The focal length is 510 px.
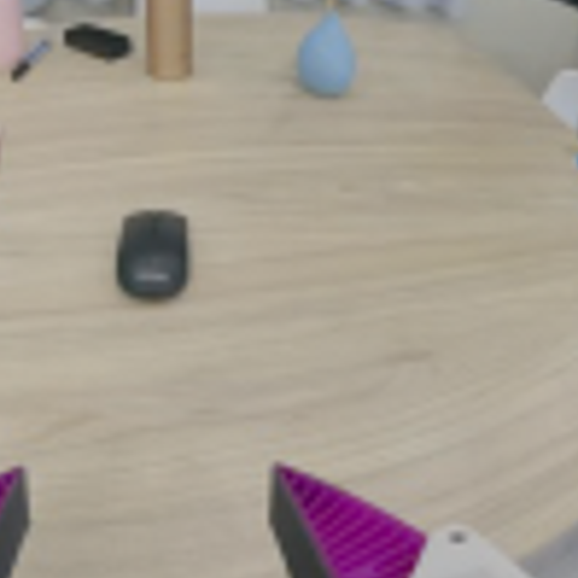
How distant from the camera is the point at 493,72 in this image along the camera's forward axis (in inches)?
38.27

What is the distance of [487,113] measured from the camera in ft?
2.61

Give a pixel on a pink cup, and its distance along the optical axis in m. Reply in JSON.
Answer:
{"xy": [8, 26], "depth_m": 0.592}

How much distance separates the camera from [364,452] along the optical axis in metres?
0.35

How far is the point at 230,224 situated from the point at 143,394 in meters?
0.20

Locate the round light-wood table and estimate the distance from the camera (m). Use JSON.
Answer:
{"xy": [376, 364], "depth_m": 0.405}

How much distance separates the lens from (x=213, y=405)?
0.35 metres

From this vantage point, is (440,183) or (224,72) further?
(224,72)

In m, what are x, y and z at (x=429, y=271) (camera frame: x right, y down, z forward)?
(0.140, -0.017, 0.492)

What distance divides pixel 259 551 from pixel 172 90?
1.919ft

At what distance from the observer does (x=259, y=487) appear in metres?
0.32

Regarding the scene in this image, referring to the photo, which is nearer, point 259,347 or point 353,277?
point 259,347

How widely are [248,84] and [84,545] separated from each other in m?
0.63

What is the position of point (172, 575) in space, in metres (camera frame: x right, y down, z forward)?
(-0.060, 0.171, 0.266)

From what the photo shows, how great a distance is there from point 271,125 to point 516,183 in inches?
13.80

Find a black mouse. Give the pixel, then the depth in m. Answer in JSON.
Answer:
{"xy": [148, 248], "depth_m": 0.393}

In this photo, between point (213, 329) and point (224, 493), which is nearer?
point (224, 493)

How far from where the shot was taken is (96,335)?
1.210 ft

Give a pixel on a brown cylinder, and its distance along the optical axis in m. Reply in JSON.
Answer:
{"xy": [172, 14], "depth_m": 0.599}

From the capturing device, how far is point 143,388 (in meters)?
0.35

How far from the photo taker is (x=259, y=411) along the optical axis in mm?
356
